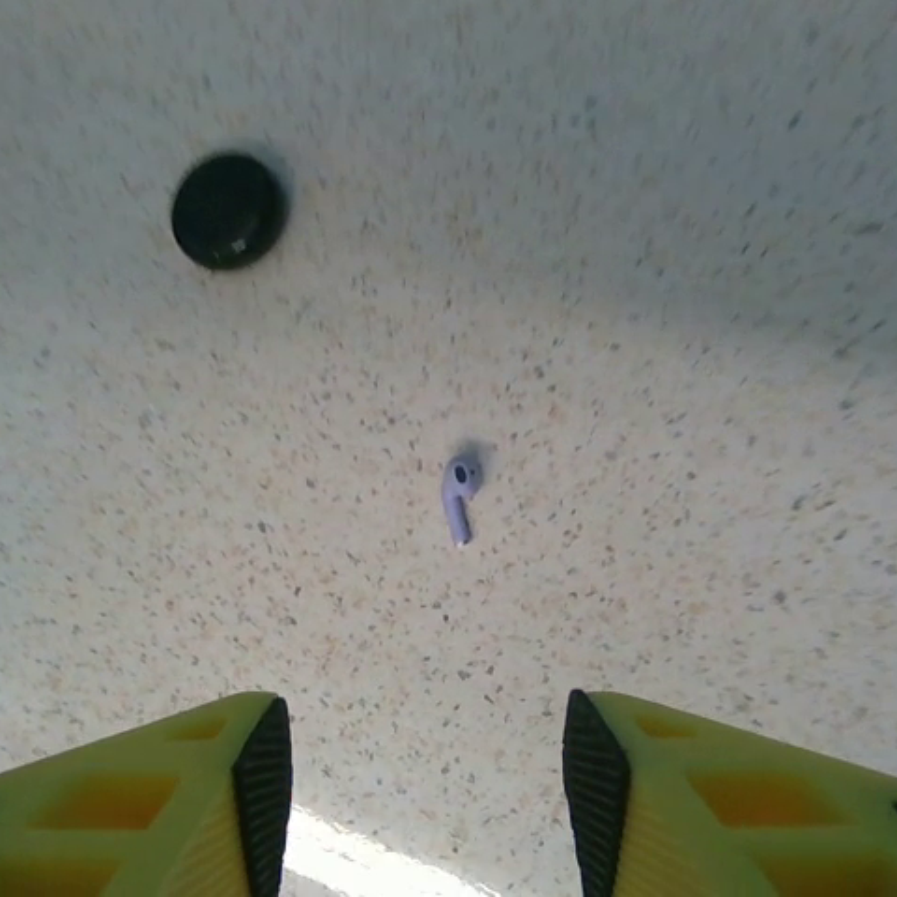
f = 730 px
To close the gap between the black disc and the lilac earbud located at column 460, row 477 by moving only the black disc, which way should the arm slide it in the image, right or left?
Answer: Right.
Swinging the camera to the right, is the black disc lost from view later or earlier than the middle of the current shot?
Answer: Earlier.
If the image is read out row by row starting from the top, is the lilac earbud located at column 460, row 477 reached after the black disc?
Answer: Yes.
